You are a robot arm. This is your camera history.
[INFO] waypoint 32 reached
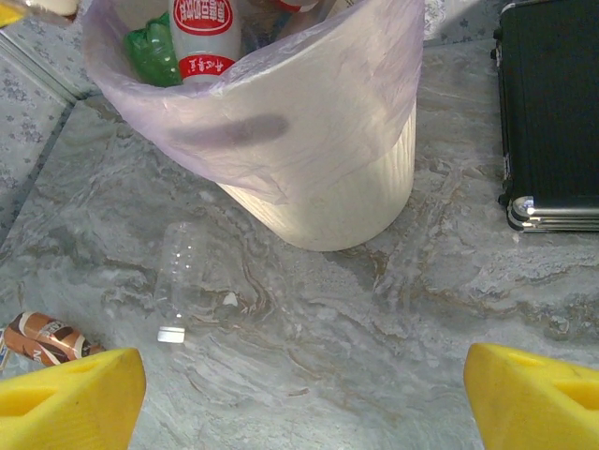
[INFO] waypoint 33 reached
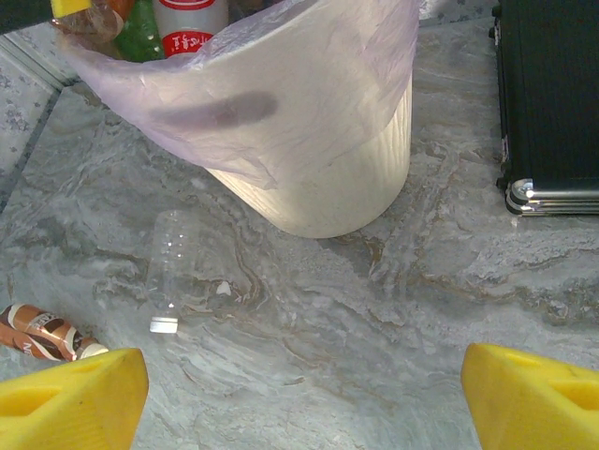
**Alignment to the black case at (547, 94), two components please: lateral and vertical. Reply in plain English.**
Shift 10.0 inches right and 1.4 inches up.

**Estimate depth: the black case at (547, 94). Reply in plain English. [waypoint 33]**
It's roughly 14.6 inches from the lens.

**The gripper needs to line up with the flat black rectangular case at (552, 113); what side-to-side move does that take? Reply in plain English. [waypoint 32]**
10.5 inches right to line up with the flat black rectangular case at (552, 113).

